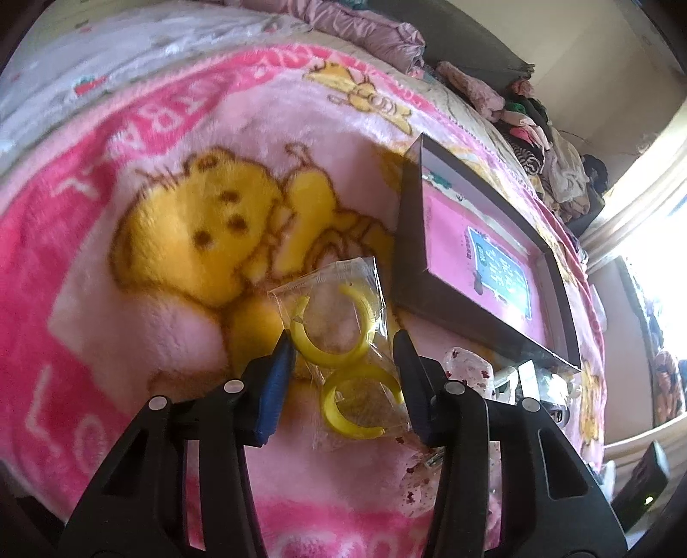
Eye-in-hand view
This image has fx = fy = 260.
Of the surface at <476, 335> and the surface at <409, 280>, the one farther from the camera is the surface at <476, 335>.
Going straight from the surface at <162, 216> to the surface at <409, 280> covers fifteen centimetres.
In the real scene, the surface at <183, 253> and the surface at <396, 353> are separated by eleven centimetres, point to point.
